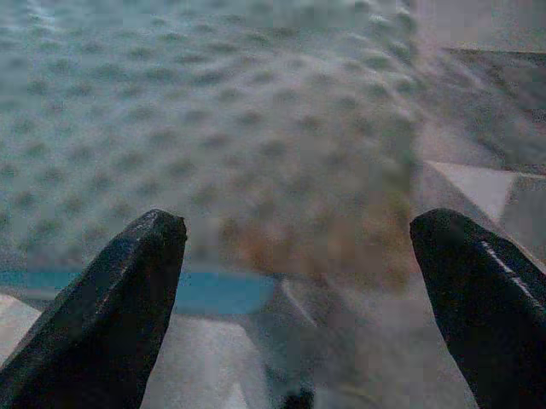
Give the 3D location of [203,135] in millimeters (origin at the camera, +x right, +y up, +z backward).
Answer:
(-28, 26, -137)

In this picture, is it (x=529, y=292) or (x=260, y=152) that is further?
(x=260, y=152)

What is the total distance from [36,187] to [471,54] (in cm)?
88.3

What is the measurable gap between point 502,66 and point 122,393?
3.006ft

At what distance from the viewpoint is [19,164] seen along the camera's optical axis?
144 mm

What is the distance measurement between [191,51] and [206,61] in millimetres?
11

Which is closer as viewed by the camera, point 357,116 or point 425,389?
point 357,116

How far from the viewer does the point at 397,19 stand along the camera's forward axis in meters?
0.18

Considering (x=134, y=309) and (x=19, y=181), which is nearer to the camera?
(x=134, y=309)

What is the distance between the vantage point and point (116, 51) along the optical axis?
0.17m

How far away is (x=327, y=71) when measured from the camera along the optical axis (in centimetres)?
15.0

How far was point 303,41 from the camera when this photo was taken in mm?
166

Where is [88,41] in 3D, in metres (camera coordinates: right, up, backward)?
(-0.095, 0.082, -0.177)

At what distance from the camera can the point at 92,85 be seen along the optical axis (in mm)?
159

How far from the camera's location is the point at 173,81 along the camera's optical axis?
154 mm

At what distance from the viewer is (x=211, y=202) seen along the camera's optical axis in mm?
129

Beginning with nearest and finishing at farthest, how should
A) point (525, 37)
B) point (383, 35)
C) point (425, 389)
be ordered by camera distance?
point (383, 35)
point (425, 389)
point (525, 37)

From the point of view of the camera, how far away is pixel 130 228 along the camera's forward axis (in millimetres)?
83

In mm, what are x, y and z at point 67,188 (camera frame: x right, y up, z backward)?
(-82, 5, -138)

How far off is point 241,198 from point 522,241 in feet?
1.91

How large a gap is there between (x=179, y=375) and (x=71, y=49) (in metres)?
0.48

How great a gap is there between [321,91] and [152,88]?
7.4 cm

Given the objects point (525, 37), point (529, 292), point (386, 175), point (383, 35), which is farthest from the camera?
point (525, 37)
